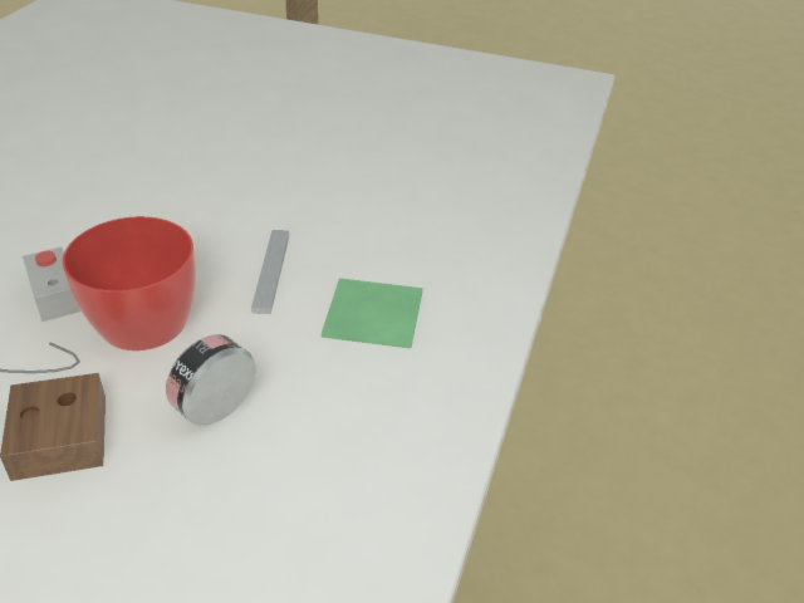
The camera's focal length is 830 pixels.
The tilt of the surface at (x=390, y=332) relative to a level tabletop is 0°.
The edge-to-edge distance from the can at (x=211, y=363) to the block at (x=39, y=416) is 6 cm.
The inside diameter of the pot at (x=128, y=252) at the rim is 13 cm.
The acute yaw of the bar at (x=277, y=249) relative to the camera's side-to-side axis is 88°.
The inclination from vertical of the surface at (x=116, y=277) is 16°.
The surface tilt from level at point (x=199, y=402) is 90°.
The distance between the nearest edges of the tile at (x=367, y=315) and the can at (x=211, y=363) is 11 cm.
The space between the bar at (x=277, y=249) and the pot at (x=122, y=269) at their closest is 6 cm.
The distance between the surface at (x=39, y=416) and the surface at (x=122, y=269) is 22 cm.
